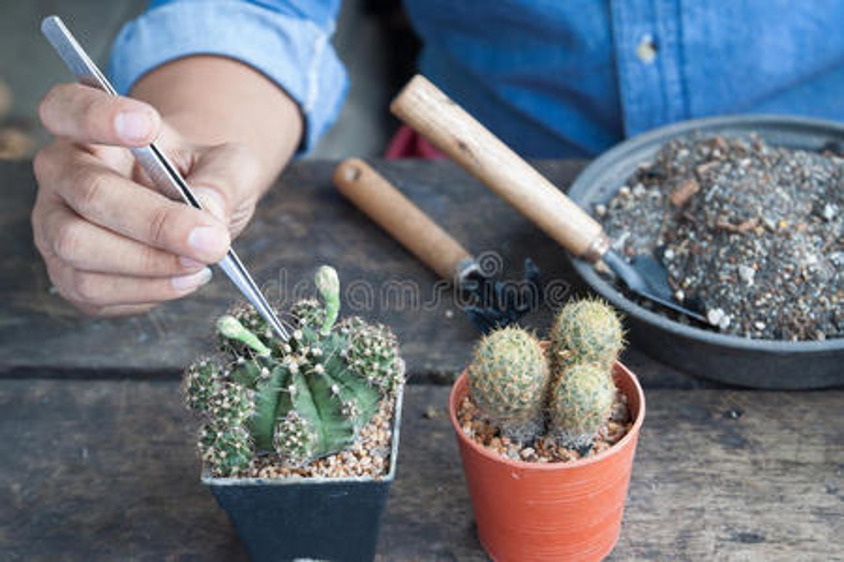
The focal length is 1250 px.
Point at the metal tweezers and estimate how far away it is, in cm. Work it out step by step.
Location: (154, 162)
Edge pixels: (45, 19), (286, 338)
Span in the image = sqrt((286 - 45)^2 + (338 - 19)^2) = 400 px
Actual span ≈ 14.2 cm
Distance = focal length * actual span / span in the image = 1250 * 14.2 / 400 = 44.4 cm
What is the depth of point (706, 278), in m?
0.537
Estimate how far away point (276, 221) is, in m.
0.647
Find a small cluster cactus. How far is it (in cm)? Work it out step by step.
Location: (291, 384)
Edge pixels: (201, 429), (392, 336)
Span in the image = sqrt((392 - 201)^2 + (429 - 336)^2) = 212 px
Actual span ≈ 7.2 cm
Distance = focal length * actual span / span in the image = 1250 * 7.2 / 212 = 42.5 cm
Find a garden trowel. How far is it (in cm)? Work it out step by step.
Location: (526, 188)
Edge pixels: (402, 90), (702, 319)
Span in the image = sqrt((702 - 402)^2 + (319 - 90)^2) = 377 px
Actual span ≈ 16.1 cm
Distance = focal length * actual span / span in the image = 1250 * 16.1 / 377 = 53.4 cm
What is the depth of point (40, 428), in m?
0.528
